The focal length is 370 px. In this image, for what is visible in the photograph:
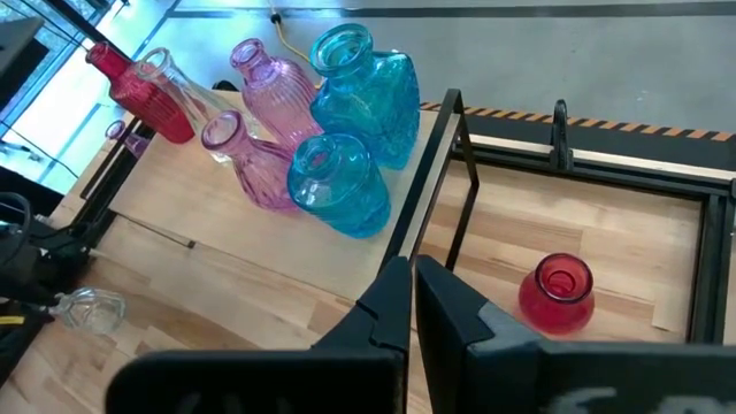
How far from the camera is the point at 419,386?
0.399 m

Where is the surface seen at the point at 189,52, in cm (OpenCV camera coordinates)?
(-130.3, -108.2, 258.1)

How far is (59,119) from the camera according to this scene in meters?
2.798

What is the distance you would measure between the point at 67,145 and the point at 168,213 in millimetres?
2923

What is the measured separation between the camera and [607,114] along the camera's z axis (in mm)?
1364

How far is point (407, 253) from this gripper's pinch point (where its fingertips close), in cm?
20.2

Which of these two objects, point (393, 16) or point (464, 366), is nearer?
point (464, 366)

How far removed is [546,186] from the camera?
0.448m

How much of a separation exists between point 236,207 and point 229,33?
2564 mm

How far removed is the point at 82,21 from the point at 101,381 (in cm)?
245.8

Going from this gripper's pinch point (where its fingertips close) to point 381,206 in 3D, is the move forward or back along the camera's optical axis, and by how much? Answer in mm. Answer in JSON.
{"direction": "forward", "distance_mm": 192}

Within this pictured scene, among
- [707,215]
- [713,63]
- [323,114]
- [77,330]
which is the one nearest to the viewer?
[323,114]

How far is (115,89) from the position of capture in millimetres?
407

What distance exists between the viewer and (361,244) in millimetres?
330

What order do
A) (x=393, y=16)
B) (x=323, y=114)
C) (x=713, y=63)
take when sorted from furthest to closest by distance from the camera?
(x=393, y=16) > (x=713, y=63) > (x=323, y=114)

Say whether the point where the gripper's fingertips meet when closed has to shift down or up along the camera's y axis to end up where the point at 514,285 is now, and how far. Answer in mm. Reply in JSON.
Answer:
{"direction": "down", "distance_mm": 68}

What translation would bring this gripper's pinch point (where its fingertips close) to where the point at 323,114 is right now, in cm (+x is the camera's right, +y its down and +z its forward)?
(-5.1, -9.0, 17.7)

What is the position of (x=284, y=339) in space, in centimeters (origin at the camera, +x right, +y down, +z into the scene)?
(-11.6, 16.8, 47.4)

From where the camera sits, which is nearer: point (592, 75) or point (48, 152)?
point (592, 75)

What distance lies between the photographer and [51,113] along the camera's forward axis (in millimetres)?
2872

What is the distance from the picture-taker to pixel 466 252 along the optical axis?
0.447 meters

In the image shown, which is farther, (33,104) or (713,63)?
(33,104)

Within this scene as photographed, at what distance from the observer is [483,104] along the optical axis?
1571mm

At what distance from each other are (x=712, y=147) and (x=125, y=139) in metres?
1.568

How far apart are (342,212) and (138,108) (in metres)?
0.310

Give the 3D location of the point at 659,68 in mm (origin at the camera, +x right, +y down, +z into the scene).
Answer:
(1054, -518, 1376)

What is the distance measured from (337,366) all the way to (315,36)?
94.68 inches
